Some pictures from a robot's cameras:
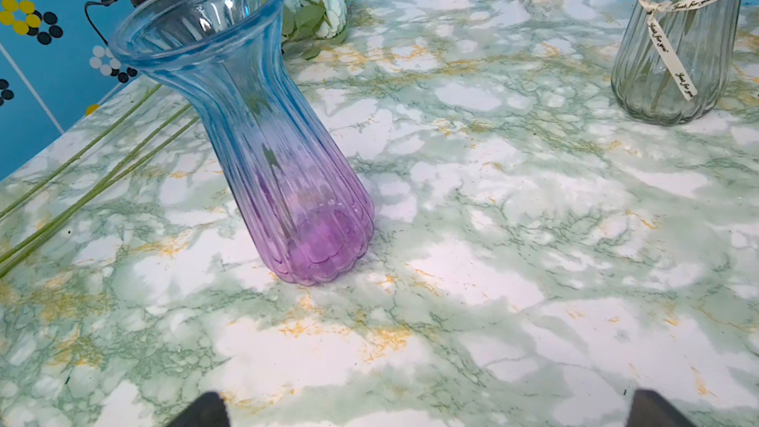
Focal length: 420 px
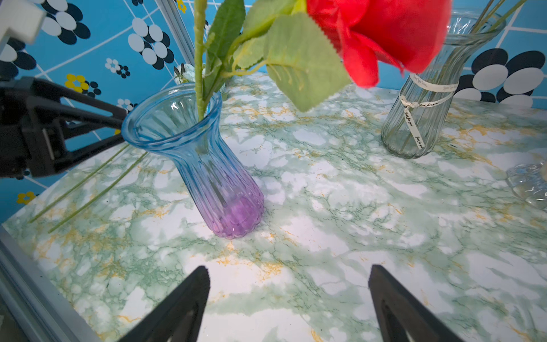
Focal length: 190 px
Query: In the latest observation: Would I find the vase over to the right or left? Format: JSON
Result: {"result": "left"}
